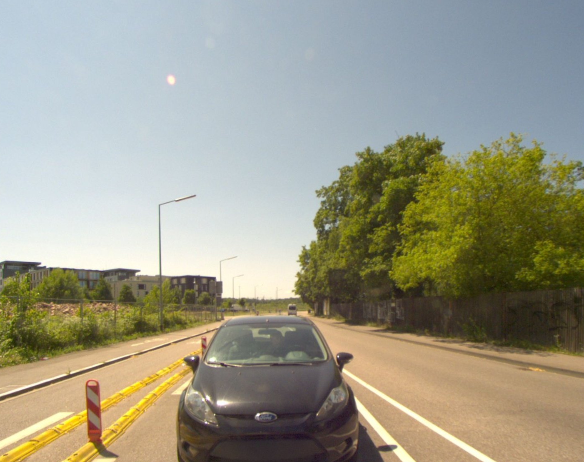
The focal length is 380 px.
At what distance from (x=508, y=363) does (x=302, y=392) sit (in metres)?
10.1

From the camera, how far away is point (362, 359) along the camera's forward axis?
12.0 meters

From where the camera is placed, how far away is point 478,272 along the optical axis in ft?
49.5

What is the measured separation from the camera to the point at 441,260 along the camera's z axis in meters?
14.4

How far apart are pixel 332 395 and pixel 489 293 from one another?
1492cm

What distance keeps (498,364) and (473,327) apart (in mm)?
5951

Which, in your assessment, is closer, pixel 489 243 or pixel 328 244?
pixel 489 243

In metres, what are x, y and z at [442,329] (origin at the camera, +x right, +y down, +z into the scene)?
(7.79, 5.08, 19.34)

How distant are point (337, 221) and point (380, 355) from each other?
24546mm

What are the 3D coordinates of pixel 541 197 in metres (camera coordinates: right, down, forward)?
(9.62, -1.13, 15.66)

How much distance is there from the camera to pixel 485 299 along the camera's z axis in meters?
16.2

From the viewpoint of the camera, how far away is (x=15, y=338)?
11.1 metres

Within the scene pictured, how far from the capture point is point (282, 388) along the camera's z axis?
11.0 feet

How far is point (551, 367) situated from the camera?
9949mm

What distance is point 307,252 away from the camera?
64309mm

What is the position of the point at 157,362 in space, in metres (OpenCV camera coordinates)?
(-4.40, 4.27, 11.66)

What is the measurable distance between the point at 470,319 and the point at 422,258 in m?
3.50

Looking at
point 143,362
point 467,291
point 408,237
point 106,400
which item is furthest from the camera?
point 408,237

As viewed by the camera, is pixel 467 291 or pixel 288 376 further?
pixel 467 291

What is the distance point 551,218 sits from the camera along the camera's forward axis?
1423 centimetres

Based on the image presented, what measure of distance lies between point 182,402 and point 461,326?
15.7 metres

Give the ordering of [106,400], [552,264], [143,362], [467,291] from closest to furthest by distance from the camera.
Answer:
[106,400] < [143,362] < [552,264] < [467,291]
